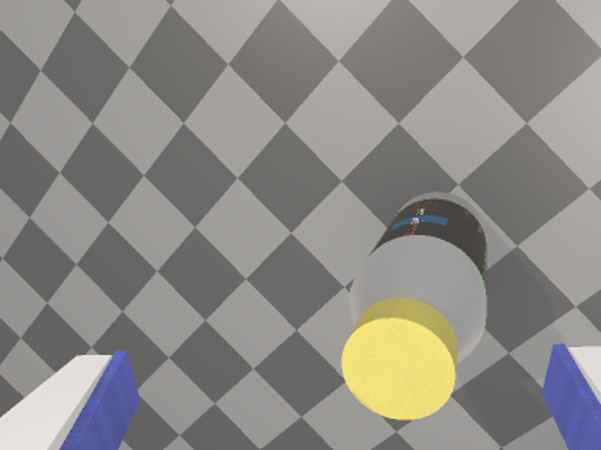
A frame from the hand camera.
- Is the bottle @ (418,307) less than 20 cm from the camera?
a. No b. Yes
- b
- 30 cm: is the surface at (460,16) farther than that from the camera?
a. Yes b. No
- b
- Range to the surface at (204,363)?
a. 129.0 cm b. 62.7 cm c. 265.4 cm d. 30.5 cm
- d
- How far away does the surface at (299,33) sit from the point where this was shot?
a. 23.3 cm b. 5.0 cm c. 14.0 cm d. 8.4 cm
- a
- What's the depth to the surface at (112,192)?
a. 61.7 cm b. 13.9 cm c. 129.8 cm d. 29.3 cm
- d
